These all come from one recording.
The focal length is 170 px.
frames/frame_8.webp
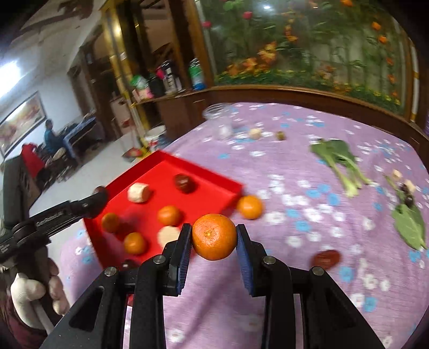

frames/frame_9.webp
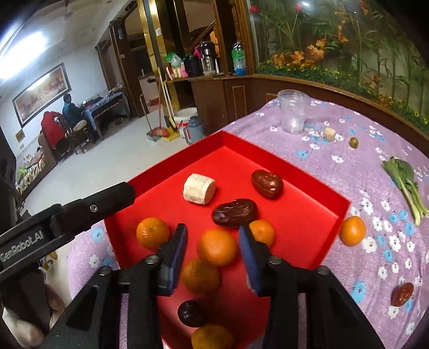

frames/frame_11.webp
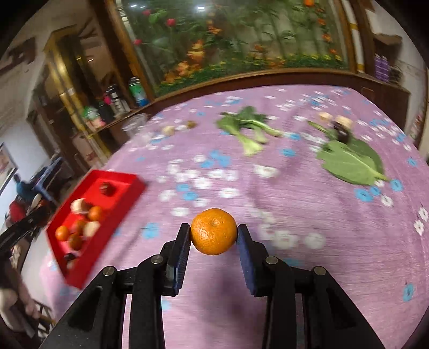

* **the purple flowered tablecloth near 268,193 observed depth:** 192 millimeters
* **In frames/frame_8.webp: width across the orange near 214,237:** 30 millimeters
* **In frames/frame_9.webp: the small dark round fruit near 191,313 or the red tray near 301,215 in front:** The small dark round fruit
